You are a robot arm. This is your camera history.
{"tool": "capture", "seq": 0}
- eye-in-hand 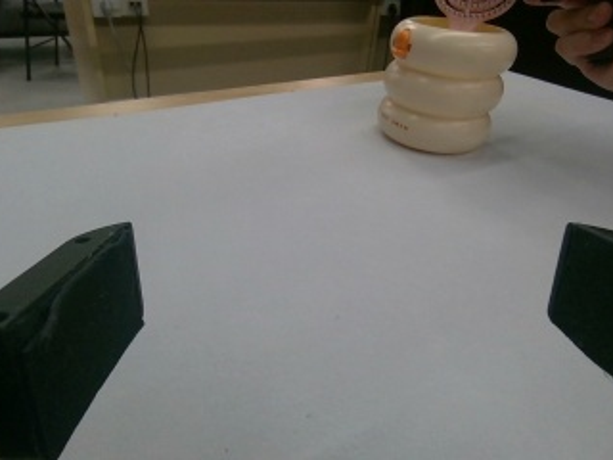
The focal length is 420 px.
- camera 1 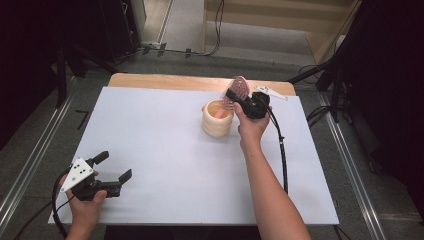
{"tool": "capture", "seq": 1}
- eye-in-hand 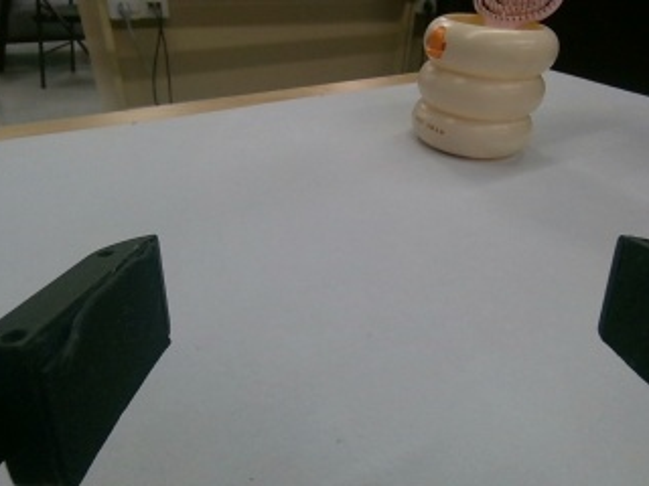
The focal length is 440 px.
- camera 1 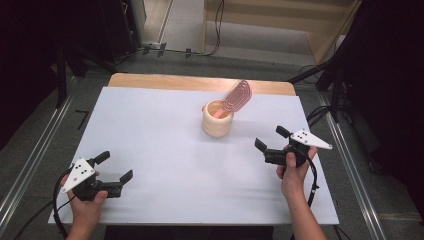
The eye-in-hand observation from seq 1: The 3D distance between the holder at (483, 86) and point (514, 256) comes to 14.7 centimetres.
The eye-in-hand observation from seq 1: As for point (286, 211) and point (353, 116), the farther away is point (353, 116).
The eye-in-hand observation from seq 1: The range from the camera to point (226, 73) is 155.2 centimetres.
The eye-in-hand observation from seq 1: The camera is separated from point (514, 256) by 25.3 centimetres.
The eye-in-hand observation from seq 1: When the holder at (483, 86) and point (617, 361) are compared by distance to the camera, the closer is point (617, 361).
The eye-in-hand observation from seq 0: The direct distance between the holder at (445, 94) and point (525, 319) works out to 19.8 centimetres.
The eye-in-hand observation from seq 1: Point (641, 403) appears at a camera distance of 17.3 centimetres.
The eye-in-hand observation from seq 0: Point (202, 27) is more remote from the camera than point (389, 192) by 116.4 centimetres.
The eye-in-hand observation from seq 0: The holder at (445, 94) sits 33.5 centimetres from the camera.
